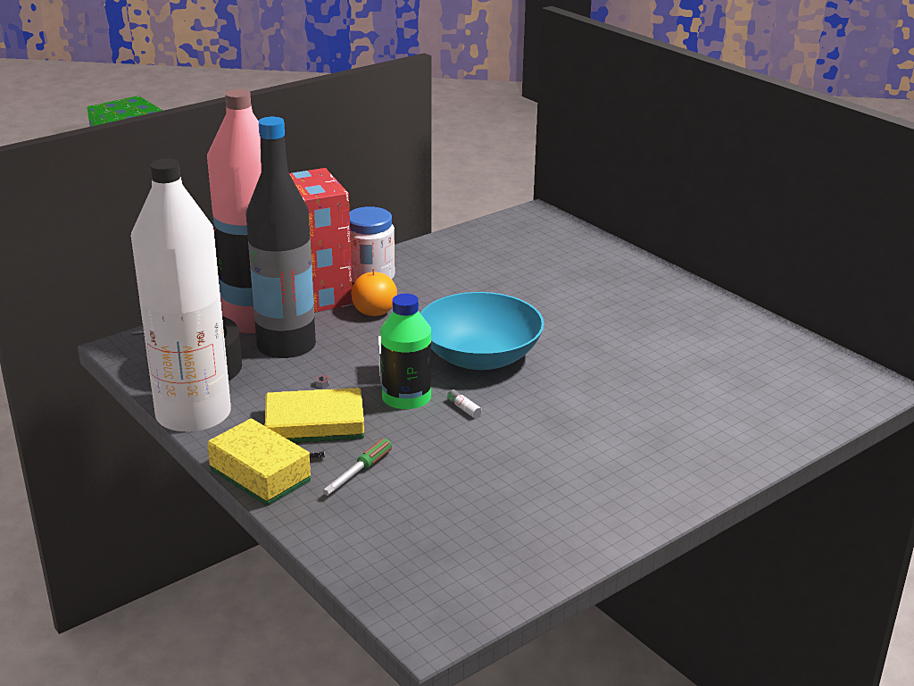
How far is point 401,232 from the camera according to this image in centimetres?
227.7

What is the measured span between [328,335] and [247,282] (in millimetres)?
126

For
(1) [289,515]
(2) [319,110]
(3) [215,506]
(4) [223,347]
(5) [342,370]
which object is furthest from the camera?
(3) [215,506]

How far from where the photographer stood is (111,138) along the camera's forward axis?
1840 mm

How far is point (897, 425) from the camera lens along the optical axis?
4.846ft

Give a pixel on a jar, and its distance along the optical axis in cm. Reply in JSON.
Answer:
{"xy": [371, 241], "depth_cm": 169.2}

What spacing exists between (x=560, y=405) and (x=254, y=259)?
0.411 meters

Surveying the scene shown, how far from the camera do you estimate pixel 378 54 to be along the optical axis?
4824 millimetres

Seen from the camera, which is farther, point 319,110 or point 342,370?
point 319,110

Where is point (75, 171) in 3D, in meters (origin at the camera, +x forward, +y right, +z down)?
(1.826, -0.566, -0.255)

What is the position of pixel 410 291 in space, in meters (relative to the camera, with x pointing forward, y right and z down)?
(1.722, -0.066, -0.072)

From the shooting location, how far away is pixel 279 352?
1.558 meters

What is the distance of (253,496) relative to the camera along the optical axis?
4.293 ft

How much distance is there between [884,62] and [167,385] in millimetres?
3919

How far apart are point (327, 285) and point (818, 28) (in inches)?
136.80

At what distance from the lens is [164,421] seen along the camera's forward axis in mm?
1420

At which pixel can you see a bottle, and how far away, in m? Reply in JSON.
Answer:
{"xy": [279, 253], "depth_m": 1.488}

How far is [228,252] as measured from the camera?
5.128ft

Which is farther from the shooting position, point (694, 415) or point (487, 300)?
point (487, 300)
